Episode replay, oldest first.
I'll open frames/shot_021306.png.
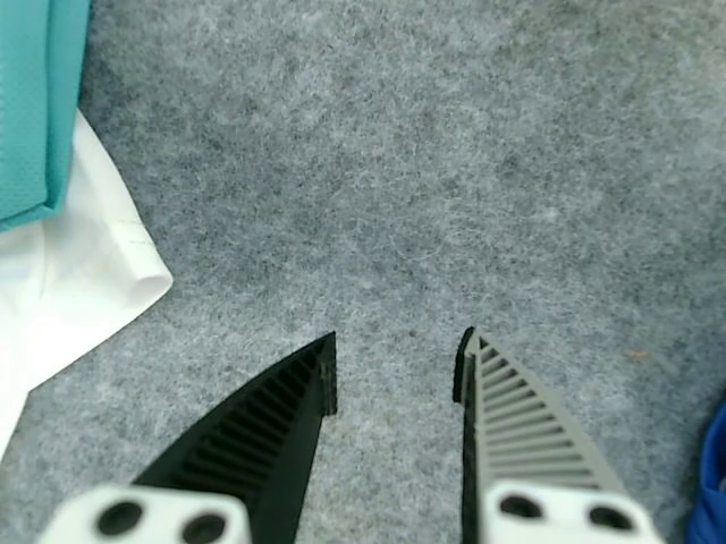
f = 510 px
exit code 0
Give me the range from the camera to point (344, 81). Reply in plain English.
In this image, the depth of point (344, 81) is roughly 127 millimeters.
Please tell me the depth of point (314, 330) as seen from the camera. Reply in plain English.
The distance between the camera and point (314, 330) comes out to 137 millimeters.
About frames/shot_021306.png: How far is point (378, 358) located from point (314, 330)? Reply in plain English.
Measured in 3D, the distance from point (378, 358) to point (314, 330) is 19 millimeters.
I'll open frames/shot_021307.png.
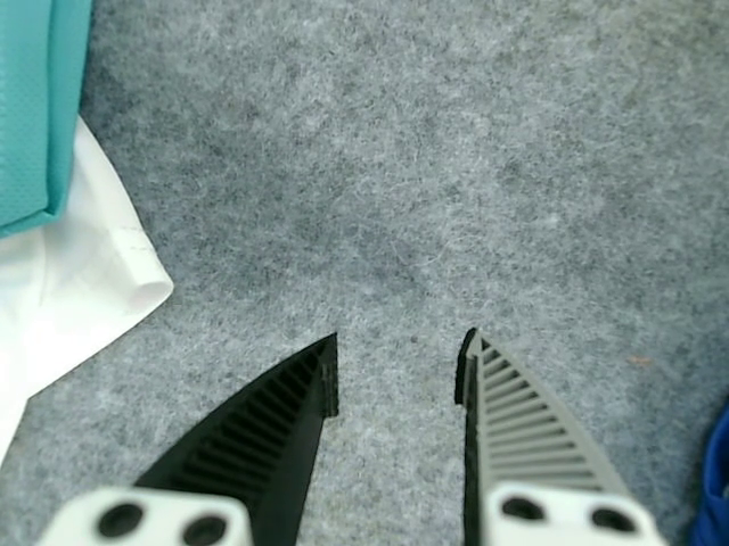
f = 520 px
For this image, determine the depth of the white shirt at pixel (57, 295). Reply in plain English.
The white shirt at pixel (57, 295) lies at roughly 129 millimeters from the camera.
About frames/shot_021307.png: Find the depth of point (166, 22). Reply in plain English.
Point (166, 22) appears at a camera distance of 123 millimeters.
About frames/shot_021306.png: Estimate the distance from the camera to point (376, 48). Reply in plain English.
The image puts point (376, 48) at a depth of 126 millimeters.
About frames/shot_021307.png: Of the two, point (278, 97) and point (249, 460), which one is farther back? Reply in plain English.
Between point (278, 97) and point (249, 460), the object deeper in the scene is point (278, 97).
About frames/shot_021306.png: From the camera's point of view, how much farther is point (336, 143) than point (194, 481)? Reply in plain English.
Relative to point (194, 481), point (336, 143) is further back by 48 millimeters.
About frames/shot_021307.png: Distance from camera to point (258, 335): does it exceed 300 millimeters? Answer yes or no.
No.
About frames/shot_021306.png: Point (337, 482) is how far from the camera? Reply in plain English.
The distance from the camera to point (337, 482) is 143 millimeters.
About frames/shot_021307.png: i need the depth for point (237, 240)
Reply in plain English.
From the look of it, point (237, 240) is 133 millimeters from the camera.
